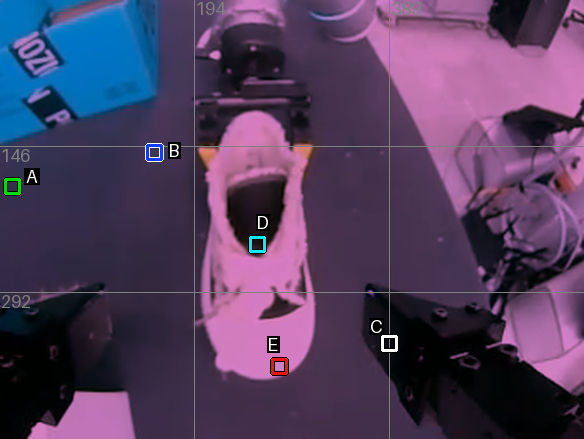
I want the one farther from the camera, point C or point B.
point B
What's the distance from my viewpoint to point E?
about 10.7 inches
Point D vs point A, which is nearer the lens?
point D
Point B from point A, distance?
about 8.6 inches
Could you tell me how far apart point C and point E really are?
about 7.8 inches
